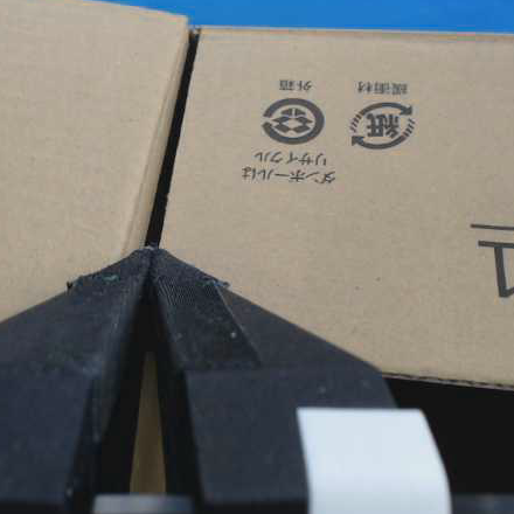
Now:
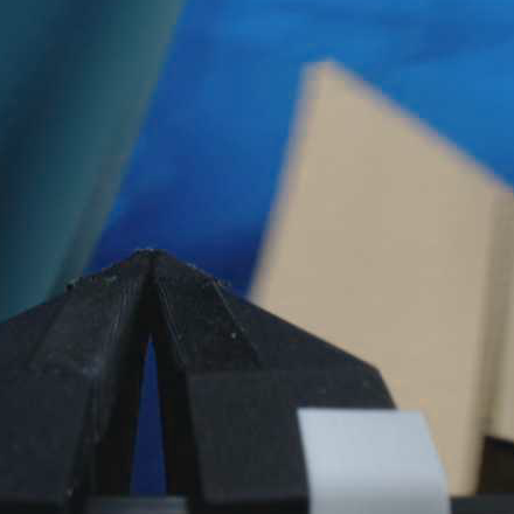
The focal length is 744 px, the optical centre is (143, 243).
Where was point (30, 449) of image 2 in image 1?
on the gripper
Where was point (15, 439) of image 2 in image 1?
on the gripper
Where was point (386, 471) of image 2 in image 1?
on the gripper
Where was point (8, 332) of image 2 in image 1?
on the gripper
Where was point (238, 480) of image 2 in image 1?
on the gripper
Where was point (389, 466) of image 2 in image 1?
on the gripper
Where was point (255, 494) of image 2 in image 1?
on the gripper
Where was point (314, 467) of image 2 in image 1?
on the gripper
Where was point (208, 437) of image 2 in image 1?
on the gripper
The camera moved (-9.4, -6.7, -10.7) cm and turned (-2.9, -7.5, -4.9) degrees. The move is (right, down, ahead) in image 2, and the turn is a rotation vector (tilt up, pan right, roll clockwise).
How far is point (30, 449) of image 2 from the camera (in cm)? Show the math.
Same point in image 1: it moves with the camera, so can't triangulate
Depth by eye: about 6.5 cm
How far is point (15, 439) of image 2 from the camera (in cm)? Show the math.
Same point in image 1: it moves with the camera, so can't triangulate
Depth by eye: about 6.6 cm
